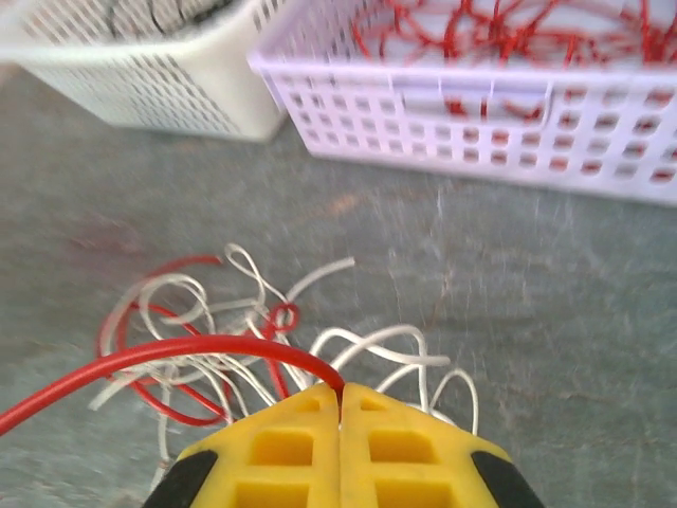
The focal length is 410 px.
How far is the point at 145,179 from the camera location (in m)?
0.34

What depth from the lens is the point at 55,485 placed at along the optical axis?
21.1 centimetres

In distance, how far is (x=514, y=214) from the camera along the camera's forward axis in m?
0.23

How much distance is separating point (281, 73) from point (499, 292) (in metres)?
0.16

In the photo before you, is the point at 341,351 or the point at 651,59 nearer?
the point at 341,351

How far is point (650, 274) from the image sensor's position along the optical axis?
193 millimetres

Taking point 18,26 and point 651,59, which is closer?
point 651,59

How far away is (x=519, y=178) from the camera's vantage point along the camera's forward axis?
0.23m

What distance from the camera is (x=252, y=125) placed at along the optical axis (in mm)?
296

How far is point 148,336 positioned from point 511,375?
0.666 ft

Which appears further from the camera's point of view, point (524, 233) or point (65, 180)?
point (65, 180)

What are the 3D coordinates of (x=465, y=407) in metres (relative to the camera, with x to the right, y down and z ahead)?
(0.054, 0.070, 0.182)

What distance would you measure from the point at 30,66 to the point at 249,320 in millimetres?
246

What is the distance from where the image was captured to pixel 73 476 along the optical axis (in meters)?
0.21

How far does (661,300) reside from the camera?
18.5 centimetres

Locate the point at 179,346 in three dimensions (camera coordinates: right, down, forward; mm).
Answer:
(-30, 18, 76)

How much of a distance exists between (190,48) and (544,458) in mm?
251
